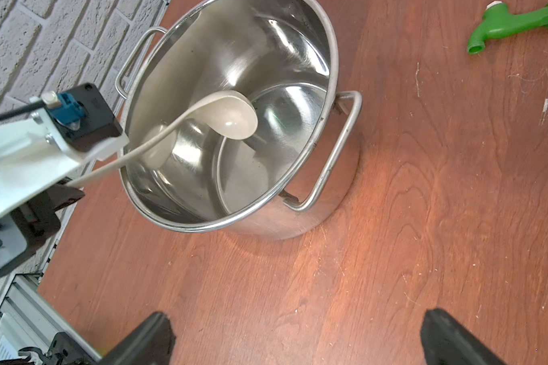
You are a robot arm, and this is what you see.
Query: The green tap fitting: how far above or below the gripper axis, as the wrist camera sees it? Give it in inches.
Result: In end-effector coordinates, the vertical delta from the gripper's pointing axis to the green tap fitting is 3.6 inches up.
Query: The steel pot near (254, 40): how far above or below the gripper axis, as the wrist camera sees it? Give it in inches.
Result: In end-effector coordinates, the vertical delta from the gripper's pointing axis to the steel pot is 2.9 inches up.
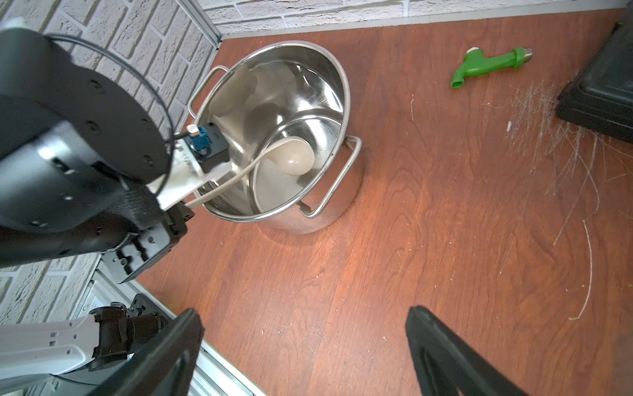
Query: The steel pot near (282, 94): how far above or below the gripper axis, as the wrist camera sees it? Give it in inches.
Result: In end-effector coordinates, the vertical delta from the gripper's pointing axis to the steel pot is 2.2 inches up.
